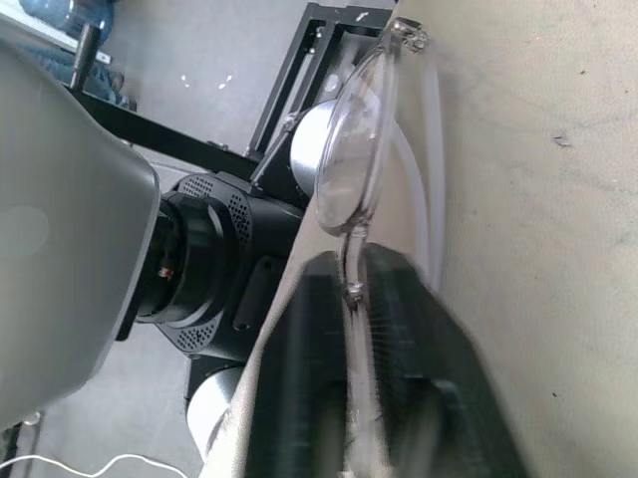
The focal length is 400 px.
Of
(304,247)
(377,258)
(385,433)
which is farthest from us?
(304,247)

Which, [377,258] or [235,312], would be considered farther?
[235,312]

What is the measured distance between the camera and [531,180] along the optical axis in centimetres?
9.8

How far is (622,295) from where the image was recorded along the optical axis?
0.08 meters

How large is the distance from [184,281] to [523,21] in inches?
8.36

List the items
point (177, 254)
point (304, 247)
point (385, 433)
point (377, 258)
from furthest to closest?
1. point (177, 254)
2. point (304, 247)
3. point (377, 258)
4. point (385, 433)

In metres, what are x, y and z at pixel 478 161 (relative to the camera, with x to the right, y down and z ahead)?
(0.046, -0.021, 0.106)

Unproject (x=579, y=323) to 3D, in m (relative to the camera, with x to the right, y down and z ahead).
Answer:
(0.062, 0.019, 0.088)

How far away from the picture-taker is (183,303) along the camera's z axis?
0.25 meters

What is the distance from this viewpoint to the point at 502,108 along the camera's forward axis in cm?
10.5

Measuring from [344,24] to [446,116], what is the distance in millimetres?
859

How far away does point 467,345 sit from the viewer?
0.07 m

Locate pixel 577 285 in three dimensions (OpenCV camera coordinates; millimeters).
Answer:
(62, 10, 89)

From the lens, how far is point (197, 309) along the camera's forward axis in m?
0.26

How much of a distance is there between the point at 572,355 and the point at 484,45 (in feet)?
0.28

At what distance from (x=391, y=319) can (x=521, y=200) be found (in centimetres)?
5.5

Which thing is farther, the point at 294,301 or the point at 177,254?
the point at 177,254

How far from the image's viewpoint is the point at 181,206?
25.4 centimetres

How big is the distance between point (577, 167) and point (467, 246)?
0.105 feet

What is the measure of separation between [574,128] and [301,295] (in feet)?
0.26

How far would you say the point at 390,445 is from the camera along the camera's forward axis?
0.221 feet

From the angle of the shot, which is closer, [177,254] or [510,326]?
[510,326]

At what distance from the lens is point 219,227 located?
262 mm
